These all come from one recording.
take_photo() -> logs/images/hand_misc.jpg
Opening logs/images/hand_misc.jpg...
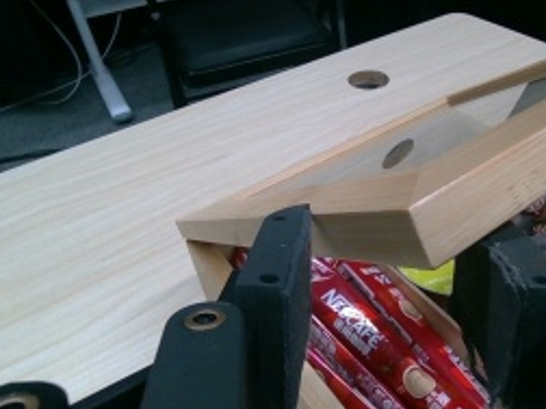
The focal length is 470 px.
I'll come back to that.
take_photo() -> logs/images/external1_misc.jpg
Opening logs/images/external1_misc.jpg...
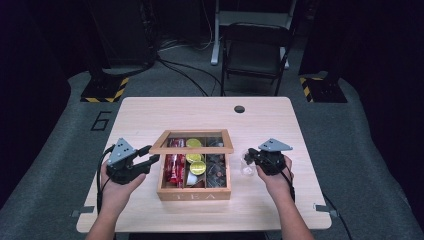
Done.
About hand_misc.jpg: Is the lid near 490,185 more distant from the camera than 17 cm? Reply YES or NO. NO
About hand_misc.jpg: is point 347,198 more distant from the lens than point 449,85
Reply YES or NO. NO
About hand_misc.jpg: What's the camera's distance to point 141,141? 51.2 cm
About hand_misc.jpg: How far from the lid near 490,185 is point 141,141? 46.1 cm
